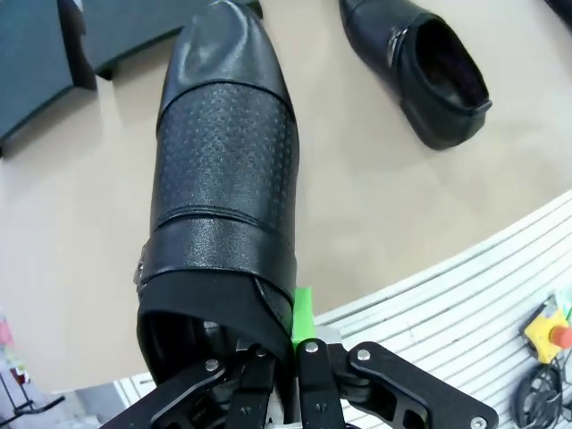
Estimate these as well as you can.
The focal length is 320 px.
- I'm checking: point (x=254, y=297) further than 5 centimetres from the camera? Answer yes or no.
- yes
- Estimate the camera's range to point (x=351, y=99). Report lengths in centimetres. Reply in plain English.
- Seen from the camera, point (x=351, y=99) lies at a depth of 36.2 centimetres.
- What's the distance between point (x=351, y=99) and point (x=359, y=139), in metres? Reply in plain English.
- The direct distance between point (x=351, y=99) and point (x=359, y=139) works out to 0.051 metres.
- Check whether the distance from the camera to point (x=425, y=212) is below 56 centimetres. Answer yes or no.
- yes
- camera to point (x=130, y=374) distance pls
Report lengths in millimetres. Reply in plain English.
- Point (x=130, y=374) appears at a camera distance of 353 millimetres.
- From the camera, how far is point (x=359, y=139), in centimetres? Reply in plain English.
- In this image, the depth of point (x=359, y=139) is roughly 35.9 centimetres.
